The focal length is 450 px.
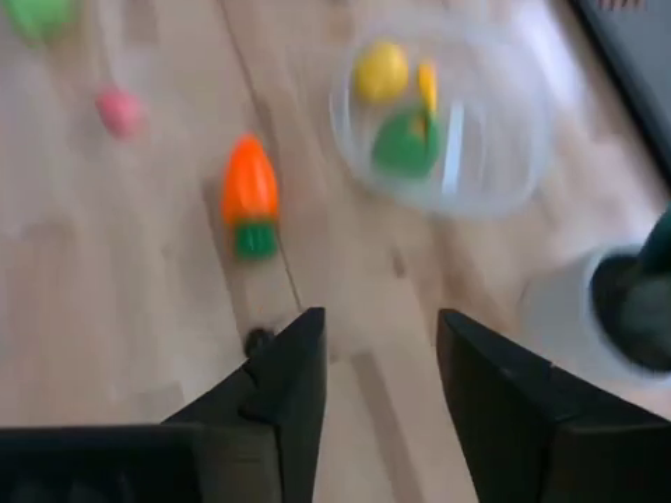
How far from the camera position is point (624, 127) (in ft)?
1.40

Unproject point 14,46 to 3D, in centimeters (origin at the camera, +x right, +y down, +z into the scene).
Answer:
(-24.3, -15.5, 35.0)

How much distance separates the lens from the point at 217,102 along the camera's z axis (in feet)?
1.19

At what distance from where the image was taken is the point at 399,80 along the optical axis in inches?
13.97

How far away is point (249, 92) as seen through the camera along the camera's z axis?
0.37 m

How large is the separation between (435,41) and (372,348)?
288 mm

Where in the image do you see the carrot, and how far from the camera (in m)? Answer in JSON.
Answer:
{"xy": [248, 189], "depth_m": 0.311}

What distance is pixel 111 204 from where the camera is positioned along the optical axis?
0.33 meters

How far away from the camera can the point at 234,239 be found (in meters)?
0.31

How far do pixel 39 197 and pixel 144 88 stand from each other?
11.2cm

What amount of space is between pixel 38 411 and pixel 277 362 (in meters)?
0.28

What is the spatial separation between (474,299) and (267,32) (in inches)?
11.12

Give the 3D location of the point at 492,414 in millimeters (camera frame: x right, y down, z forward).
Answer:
(27, 28, 78)

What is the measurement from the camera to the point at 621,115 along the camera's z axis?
1.417 feet

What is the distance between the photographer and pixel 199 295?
1.040ft

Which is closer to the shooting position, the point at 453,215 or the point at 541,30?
the point at 453,215

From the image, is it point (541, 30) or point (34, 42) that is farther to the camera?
point (541, 30)
